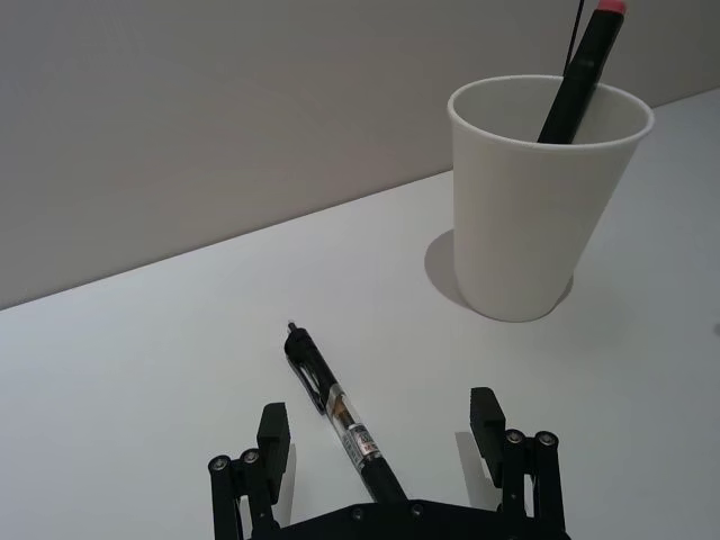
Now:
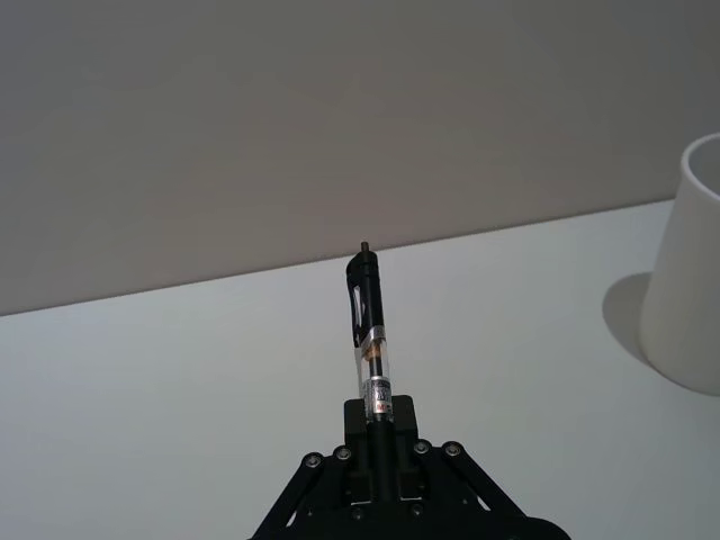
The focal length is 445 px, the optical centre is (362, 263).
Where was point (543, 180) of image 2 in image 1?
[359, 154]
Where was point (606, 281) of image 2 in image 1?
[426, 240]
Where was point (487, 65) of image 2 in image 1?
[275, 39]
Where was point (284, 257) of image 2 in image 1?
[90, 270]
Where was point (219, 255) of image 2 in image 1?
[2, 280]
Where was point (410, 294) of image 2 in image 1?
[236, 284]
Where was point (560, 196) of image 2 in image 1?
[378, 169]
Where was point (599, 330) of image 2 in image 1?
[422, 284]
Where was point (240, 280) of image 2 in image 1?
[33, 304]
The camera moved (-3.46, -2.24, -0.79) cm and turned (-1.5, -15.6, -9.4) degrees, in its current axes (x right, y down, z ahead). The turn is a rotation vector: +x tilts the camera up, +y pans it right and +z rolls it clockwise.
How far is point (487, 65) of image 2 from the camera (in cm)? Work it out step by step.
In image 1: (275, 39)
Lens distortion: small
Without the rotation = (275, 39) rotated by (1.5, 15.6, 9.4) degrees = (435, 24)
Shift in x = 435 − 487 = -52 px
Pixels from centre = 435 − 362 = 73 px
Depth = (focal length × move right − pixels from centre × move ahead) ÷ shift = (445 × (-3.46) − 73 × (-0.79)) ÷ (-52) = (-1539.7 − (-57.67)) ÷ (-52) = -1482.03 ÷ (-52) = 28.5 cm
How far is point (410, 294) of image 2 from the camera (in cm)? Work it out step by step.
In image 1: (236, 284)
Lens distortion: small
Without the rotation = (236, 284) rotated by (1.5, 15.6, 9.4) degrees = (359, 261)
Shift in x = 359 − 410 = -51 px
Pixels from centre = 359 − 362 = -3 px
Depth = (focal length × move right − pixels from centre × move ahead) ÷ shift = (445 × (-3.46) − (-3) × (-0.79)) ÷ (-51) = (-1539.7 − 2.37) ÷ (-51) = -1542.07 ÷ (-51) = 30.2 cm
